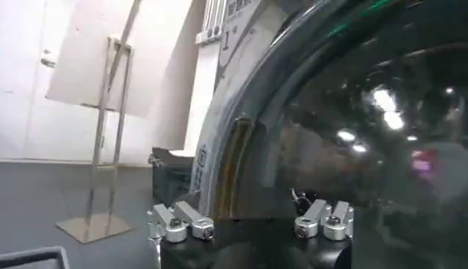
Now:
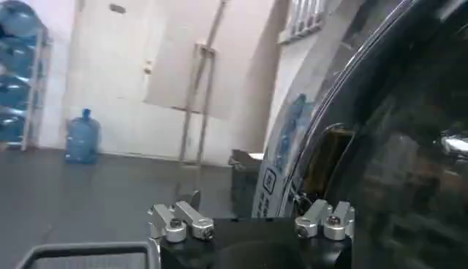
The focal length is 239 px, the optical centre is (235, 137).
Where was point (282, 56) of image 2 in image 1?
[200, 56]
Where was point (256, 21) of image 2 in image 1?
[173, 21]
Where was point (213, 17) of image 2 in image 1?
[127, 12]
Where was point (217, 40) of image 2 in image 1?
[133, 36]
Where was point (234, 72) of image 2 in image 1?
[152, 69]
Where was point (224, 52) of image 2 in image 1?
[140, 49]
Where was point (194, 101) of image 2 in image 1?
[108, 98]
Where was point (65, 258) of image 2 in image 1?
out of view
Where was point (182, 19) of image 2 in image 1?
[92, 10]
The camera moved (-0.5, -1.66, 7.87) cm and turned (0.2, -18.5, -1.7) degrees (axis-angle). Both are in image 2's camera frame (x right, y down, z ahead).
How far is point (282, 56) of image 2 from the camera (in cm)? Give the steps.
In image 1: (200, 56)
Lens distortion: small
Corrected for the turn = (200, 56) rotated by (-0.2, 18.5, 1.7) degrees = (280, 57)
Parallax in x = 280 - 282 = -2 px, too small to triangulate
Estimated depth ~ 193.2 cm
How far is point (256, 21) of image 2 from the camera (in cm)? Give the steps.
In image 1: (173, 21)
Lens distortion: small
Corrected for the turn = (173, 21) rotated by (-0.2, 18.5, 1.7) degrees = (255, 25)
Parallax in y = 25 - 21 = 4 px, too small to triangulate
Estimated depth ~ 145.0 cm
